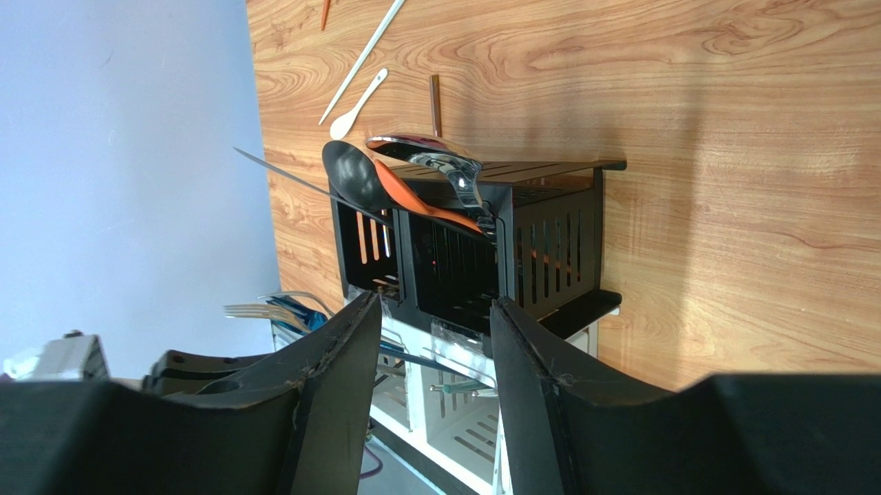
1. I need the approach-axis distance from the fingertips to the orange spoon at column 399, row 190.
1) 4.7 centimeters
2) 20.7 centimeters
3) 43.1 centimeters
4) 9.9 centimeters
4
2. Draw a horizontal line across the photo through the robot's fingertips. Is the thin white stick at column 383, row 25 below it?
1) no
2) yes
1
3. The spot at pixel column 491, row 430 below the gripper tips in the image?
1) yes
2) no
1
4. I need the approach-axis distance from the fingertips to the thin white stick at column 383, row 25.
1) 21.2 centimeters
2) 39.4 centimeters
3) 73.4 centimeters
2
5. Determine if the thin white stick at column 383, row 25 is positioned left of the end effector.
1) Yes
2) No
1
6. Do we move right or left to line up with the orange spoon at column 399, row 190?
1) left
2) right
1
